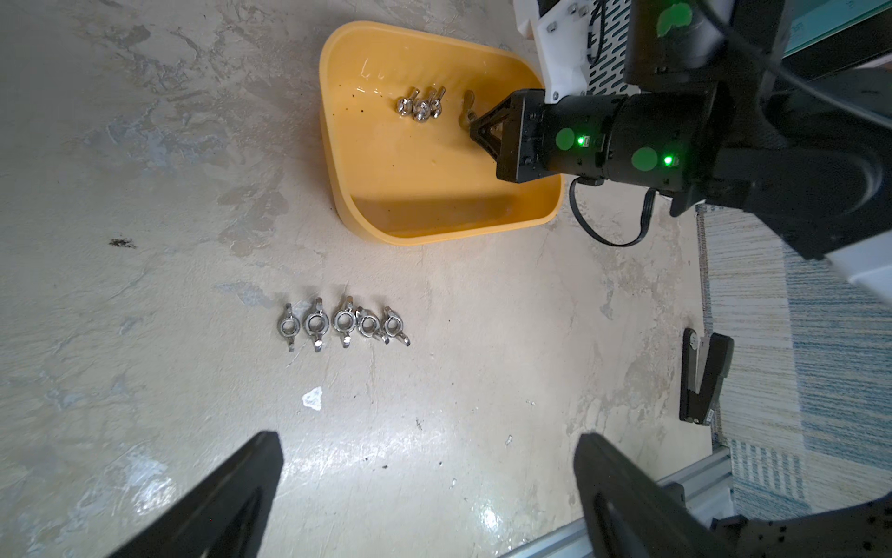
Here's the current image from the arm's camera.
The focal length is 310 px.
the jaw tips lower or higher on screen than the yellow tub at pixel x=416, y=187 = lower
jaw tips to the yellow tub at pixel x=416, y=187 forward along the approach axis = 0.255 m
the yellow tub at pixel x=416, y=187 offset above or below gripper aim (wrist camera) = up: 0.017 m
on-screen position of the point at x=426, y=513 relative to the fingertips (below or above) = below
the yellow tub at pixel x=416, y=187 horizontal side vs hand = left
